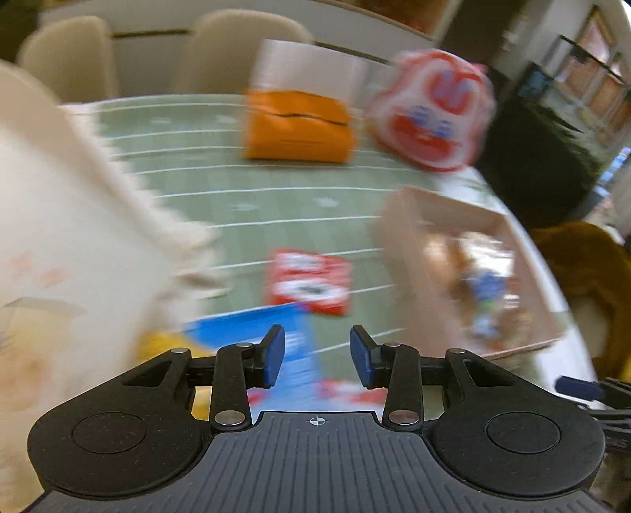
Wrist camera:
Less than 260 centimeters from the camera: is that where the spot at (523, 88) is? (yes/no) Yes.
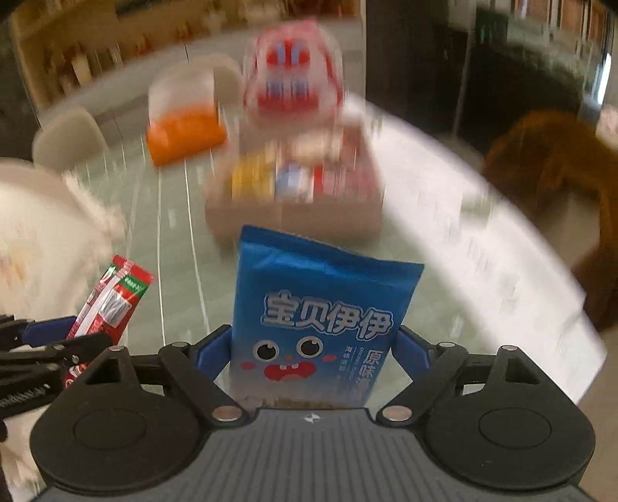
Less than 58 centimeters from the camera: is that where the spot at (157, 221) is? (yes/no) Yes.
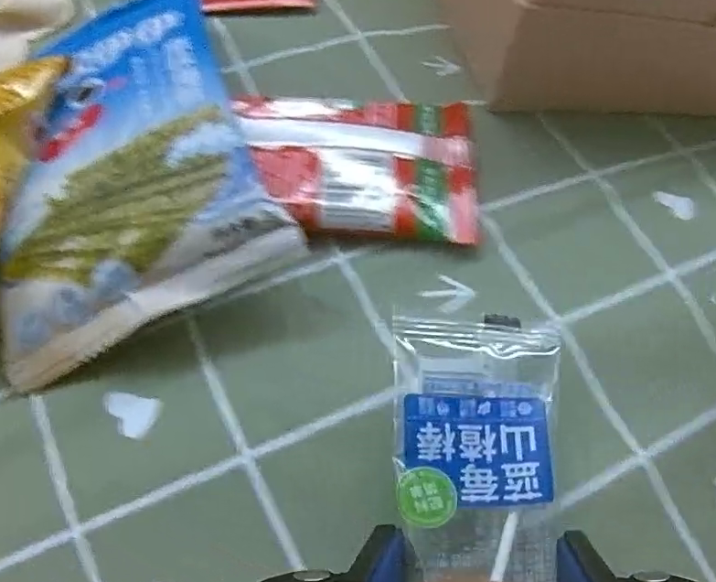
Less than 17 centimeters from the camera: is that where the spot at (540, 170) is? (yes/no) No.
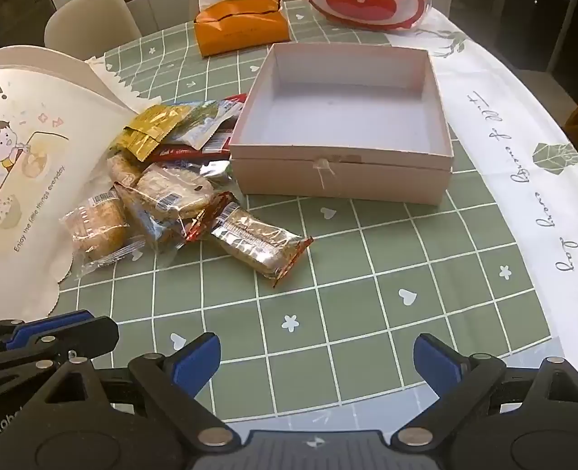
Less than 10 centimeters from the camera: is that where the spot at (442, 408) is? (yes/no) Yes.
